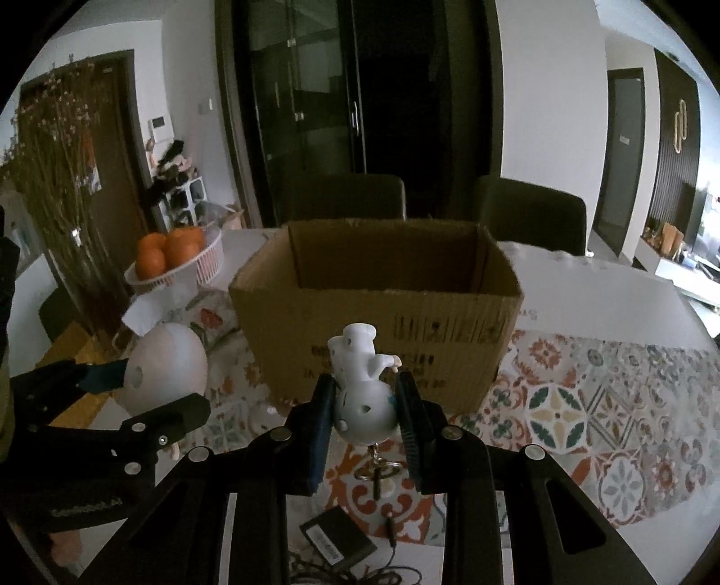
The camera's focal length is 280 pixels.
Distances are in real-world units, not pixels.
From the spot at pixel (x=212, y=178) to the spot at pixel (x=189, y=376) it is 196 cm.
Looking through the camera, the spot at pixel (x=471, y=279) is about 32 cm away.
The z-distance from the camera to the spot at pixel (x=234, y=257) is 60 cm.
